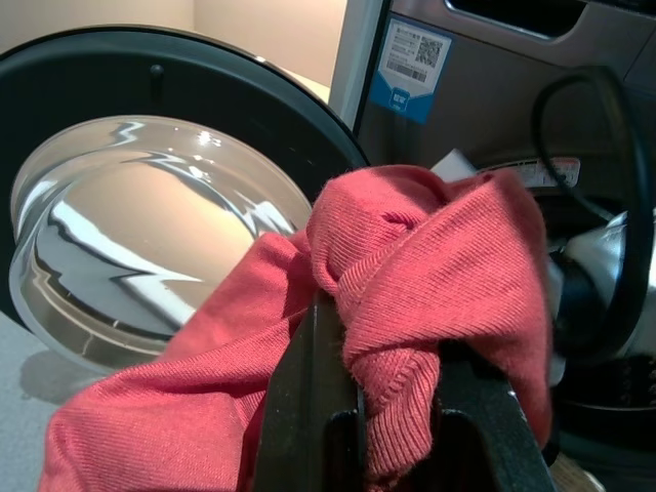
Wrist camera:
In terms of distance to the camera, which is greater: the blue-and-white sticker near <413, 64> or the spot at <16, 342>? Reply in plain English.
Of the two, the blue-and-white sticker near <413, 64> and the spot at <16, 342>, the farther is the spot at <16, 342>.
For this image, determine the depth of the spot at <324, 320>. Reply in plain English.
The picture puts the spot at <324, 320> at a depth of 3.5 inches.
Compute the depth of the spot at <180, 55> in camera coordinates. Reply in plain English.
As far as I can tell, the spot at <180, 55> is 11.2 inches from the camera.
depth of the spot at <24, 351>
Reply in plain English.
The depth of the spot at <24, 351> is 28.0 inches.
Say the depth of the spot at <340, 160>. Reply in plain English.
The spot at <340, 160> has a depth from the camera of 13.6 inches.
